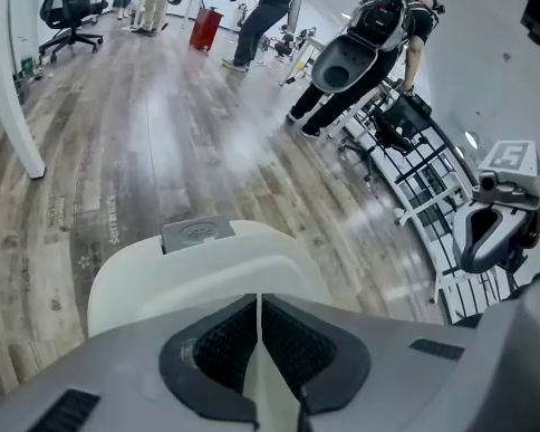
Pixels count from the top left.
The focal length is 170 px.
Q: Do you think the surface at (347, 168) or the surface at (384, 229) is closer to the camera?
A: The surface at (384, 229)
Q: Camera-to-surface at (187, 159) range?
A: 2.2 feet
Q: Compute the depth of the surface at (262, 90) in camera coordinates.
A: 5.1 feet
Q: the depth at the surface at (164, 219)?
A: 1.7 feet
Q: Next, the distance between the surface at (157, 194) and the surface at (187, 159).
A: 0.8 feet
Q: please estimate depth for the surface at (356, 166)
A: 5.7 feet
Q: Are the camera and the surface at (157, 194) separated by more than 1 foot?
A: Yes
